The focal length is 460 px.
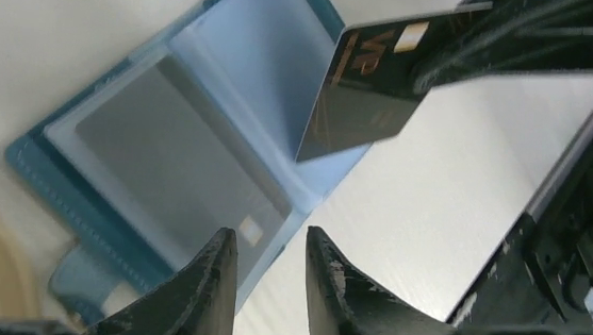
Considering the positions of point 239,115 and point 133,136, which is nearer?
point 133,136

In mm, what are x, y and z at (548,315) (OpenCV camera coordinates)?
(173, 102, 318)

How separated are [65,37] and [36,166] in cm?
5.0

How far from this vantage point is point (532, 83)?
33.8 centimetres

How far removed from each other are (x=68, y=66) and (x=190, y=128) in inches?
1.96

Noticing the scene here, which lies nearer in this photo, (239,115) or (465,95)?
(239,115)

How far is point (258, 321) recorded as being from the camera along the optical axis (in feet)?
0.66

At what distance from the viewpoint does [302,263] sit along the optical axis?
217 mm

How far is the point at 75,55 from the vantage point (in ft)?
0.56

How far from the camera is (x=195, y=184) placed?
18.2 cm

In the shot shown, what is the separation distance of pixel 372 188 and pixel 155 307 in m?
0.18

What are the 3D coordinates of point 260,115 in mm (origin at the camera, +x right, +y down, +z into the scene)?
(-16, -22, 197)

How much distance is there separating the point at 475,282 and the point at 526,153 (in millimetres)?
103

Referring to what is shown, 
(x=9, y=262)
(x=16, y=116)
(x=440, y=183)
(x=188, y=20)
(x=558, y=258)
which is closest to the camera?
(x=9, y=262)

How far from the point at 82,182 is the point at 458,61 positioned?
0.450 feet

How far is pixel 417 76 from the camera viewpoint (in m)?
0.17

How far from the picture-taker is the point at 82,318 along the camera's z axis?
15.8 cm

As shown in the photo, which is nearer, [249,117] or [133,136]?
[133,136]

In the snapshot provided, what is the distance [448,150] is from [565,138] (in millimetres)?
136

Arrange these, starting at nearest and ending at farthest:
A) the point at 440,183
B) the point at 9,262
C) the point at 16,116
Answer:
the point at 9,262, the point at 16,116, the point at 440,183

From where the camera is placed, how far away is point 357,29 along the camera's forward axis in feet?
0.45

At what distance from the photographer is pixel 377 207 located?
9.70 inches

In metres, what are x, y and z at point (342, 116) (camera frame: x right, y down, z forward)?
(0.017, -0.020, 0.179)
